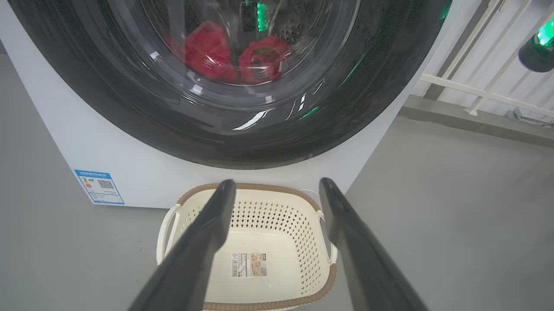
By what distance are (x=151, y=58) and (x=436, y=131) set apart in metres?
1.499

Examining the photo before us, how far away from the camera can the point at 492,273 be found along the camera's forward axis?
0.616 meters

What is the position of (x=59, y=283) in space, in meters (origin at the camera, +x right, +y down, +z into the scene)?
(-0.369, 0.199, 0.338)

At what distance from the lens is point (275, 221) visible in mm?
516

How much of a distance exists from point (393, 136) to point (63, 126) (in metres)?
1.206

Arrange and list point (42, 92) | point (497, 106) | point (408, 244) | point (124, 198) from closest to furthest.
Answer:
point (42, 92) → point (124, 198) → point (408, 244) → point (497, 106)

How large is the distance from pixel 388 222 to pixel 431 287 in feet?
0.624

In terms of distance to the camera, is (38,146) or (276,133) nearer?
(276,133)

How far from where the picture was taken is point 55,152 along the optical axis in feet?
1.653

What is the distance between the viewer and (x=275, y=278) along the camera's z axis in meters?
0.445

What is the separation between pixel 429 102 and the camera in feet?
4.389

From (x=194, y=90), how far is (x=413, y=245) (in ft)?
2.293

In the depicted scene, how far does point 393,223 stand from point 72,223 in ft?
2.660

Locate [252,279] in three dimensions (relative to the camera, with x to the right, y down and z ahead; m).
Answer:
(-0.051, 0.232, 0.430)

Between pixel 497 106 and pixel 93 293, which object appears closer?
pixel 93 293

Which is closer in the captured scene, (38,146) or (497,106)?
(38,146)

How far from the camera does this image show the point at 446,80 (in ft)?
4.046

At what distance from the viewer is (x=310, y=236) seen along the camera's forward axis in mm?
460

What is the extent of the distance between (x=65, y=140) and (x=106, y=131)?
0.076 m

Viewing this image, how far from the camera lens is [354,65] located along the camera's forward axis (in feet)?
1.020

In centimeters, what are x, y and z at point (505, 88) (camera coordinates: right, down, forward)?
(139.5, -47.6, 123.1)

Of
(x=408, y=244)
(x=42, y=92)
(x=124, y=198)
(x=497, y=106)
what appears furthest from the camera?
(x=497, y=106)

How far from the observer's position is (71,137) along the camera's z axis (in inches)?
13.27
